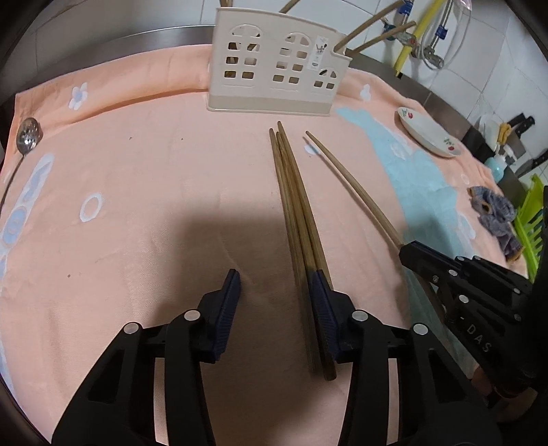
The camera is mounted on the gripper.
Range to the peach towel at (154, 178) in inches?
6.2
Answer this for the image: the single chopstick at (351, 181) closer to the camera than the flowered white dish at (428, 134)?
Yes.
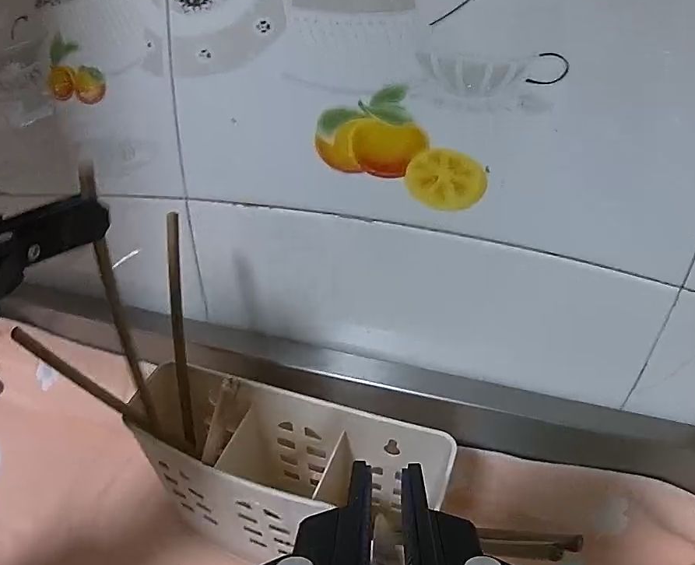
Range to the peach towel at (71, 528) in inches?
12.9
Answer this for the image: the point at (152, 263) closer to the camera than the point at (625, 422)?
No.
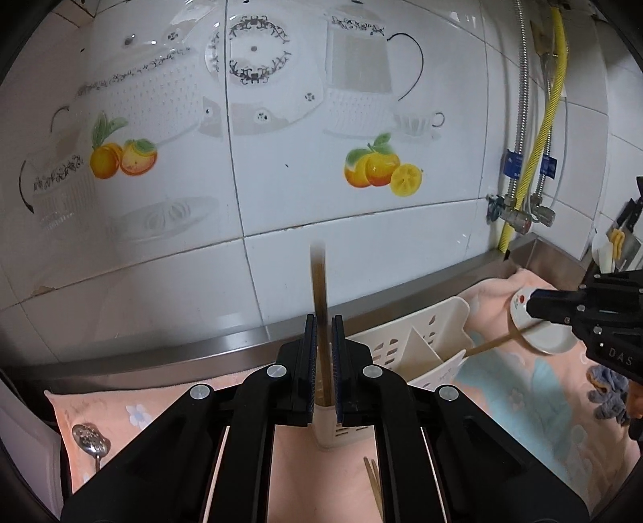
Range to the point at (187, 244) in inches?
7.6
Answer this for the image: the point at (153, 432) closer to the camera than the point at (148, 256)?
Yes.
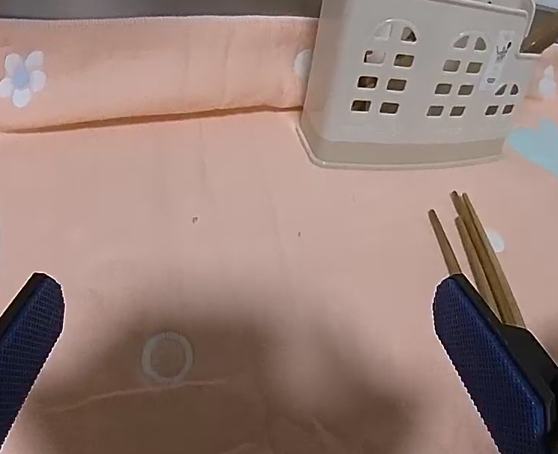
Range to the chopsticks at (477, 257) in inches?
11.7
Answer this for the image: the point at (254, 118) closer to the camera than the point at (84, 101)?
No.
